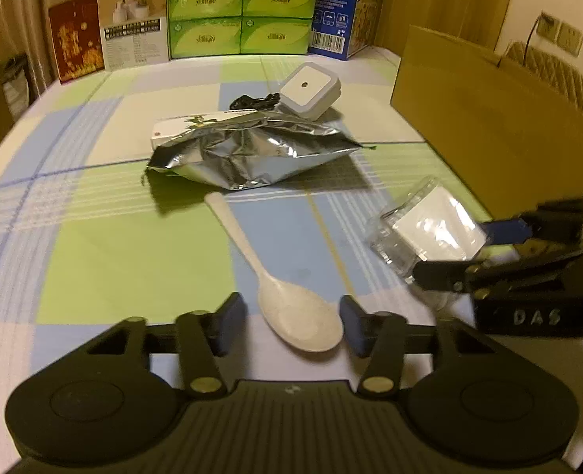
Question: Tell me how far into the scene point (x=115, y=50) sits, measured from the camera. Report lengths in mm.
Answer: About 379 millimetres.

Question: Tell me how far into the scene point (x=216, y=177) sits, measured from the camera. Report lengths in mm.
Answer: About 219 millimetres.

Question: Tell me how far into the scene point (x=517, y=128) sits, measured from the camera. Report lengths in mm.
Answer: About 187 millimetres.

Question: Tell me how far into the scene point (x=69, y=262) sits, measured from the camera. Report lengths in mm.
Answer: About 171 millimetres.

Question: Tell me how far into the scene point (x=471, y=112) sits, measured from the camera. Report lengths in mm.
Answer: About 237 millimetres.

